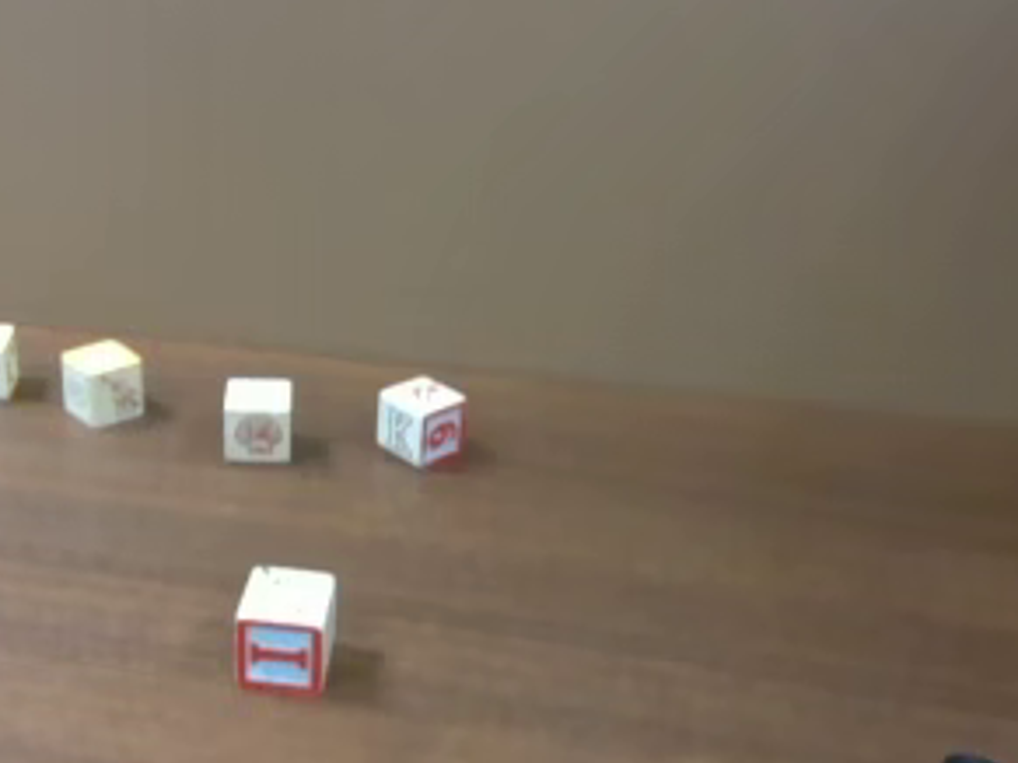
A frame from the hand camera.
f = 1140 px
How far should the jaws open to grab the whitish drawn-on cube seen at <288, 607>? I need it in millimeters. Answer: The whitish drawn-on cube seen at <288, 607>: about 33 mm.
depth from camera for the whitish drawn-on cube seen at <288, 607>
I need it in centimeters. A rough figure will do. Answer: The whitish drawn-on cube seen at <288, 607> sits about 38 cm away.
